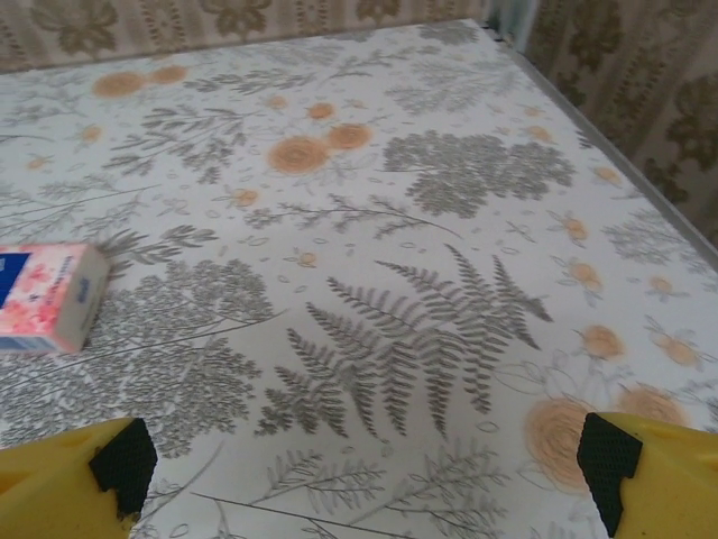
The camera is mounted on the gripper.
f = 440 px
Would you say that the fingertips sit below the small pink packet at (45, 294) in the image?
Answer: yes
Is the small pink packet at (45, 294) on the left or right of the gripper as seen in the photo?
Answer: left
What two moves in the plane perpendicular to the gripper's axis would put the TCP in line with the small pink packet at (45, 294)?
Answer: 14.7cm left; 2.4cm down
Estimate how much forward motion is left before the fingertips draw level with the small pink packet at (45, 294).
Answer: 10.9cm
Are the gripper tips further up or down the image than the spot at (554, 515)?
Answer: up
